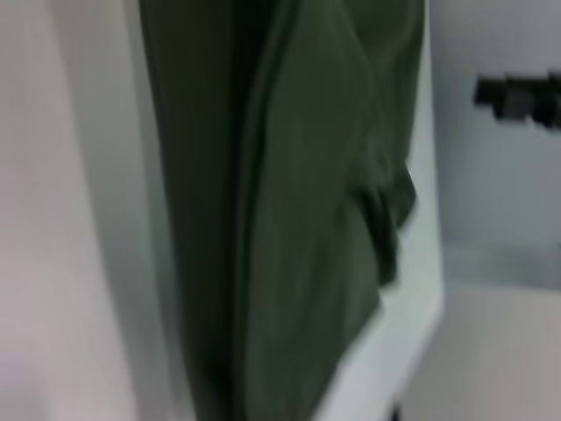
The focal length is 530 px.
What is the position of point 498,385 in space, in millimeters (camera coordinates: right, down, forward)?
(1035, 794, 2495)

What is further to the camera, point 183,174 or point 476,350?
point 476,350

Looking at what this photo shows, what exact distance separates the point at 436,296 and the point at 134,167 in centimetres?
55.0

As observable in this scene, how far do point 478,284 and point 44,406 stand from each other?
185.6 centimetres

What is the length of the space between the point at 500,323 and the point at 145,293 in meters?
2.506

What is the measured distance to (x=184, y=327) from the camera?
21.6cm

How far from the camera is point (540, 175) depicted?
69.5cm

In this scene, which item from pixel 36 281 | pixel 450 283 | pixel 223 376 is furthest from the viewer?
pixel 450 283

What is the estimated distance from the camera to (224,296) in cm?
22.5

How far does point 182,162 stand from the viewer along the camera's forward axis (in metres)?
0.211

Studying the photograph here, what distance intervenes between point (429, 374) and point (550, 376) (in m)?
0.533

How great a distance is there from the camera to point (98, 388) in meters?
0.175

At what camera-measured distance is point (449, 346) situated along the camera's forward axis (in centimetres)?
256.7

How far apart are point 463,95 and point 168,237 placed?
608 mm

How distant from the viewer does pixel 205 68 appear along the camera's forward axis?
0.207 metres

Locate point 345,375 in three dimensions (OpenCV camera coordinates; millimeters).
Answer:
(50, 114, 377)

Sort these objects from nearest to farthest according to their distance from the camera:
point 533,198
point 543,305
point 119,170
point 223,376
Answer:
point 119,170 → point 223,376 → point 533,198 → point 543,305

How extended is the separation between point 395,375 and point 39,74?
42.0 cm

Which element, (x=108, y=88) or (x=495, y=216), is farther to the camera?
(x=495, y=216)

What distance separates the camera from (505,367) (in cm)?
245.8

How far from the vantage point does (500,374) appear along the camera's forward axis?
2481 mm

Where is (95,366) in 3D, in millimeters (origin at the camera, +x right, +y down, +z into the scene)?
(-58, 49, 174)
